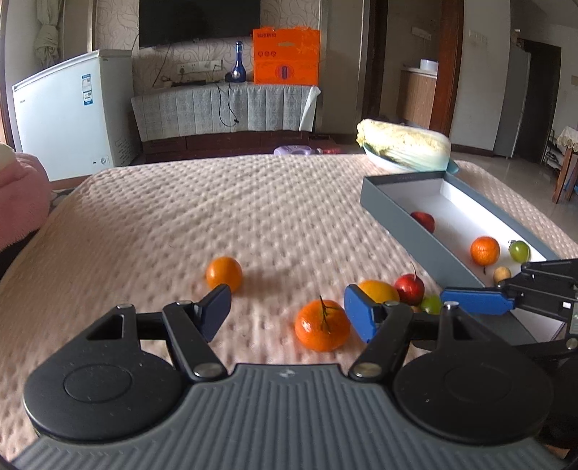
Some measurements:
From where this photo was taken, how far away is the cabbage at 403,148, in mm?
468 millimeters.

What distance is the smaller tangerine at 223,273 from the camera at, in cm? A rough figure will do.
22 centimeters.

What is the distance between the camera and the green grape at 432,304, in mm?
196 millimeters.

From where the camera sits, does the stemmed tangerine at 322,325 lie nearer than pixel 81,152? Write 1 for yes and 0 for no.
1

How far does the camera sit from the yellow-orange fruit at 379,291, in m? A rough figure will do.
0.20 meters.

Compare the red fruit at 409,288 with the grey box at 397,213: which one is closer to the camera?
The red fruit.

